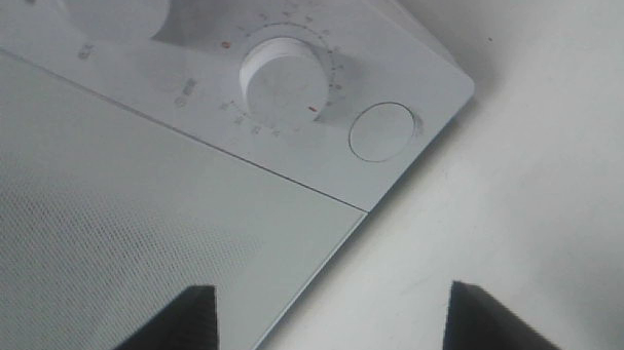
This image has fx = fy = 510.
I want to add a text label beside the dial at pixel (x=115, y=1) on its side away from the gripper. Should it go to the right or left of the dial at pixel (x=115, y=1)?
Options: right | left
left
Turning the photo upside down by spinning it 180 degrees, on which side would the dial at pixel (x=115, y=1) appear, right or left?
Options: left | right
right
